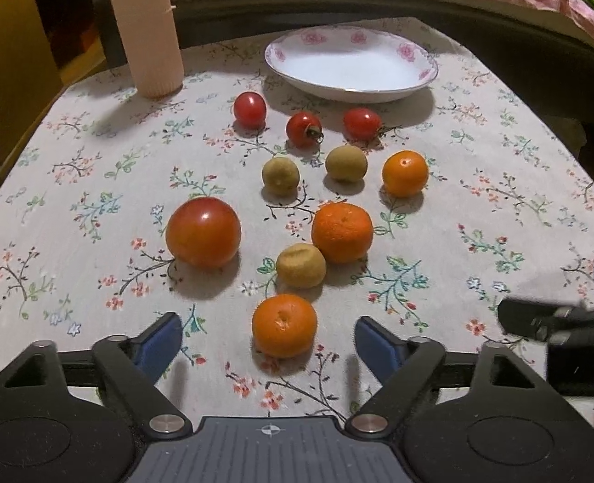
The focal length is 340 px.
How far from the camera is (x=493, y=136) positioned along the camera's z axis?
0.280m

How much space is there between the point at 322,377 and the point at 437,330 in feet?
0.226

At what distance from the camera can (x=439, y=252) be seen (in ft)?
0.678

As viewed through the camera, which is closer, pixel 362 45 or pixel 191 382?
pixel 191 382

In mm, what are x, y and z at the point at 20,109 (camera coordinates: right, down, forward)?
(-593, -292, 526)

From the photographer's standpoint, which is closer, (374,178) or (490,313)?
(490,313)

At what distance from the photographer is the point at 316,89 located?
0.278 metres

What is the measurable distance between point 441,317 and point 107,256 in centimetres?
21.1

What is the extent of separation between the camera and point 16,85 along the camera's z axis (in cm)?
49.7

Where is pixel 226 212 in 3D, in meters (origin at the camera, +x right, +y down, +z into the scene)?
(-0.038, -0.016, 0.185)

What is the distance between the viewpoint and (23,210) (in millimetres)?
225

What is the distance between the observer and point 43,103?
1.990ft

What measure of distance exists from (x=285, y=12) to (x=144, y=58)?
18.6 centimetres

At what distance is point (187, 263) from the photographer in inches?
7.24

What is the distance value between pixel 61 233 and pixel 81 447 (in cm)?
22.3

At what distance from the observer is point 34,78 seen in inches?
21.98

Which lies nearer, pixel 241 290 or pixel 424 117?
pixel 241 290

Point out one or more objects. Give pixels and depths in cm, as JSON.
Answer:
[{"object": "plate", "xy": [352, 65], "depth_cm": 35.0}, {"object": "pink cylinder", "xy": [145, 14], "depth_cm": 25.3}, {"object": "tan fruit", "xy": [301, 265], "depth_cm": 17.9}, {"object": "big tomato", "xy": [203, 232], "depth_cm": 17.5}, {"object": "floral cloth", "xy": [42, 208], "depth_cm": 22.7}]
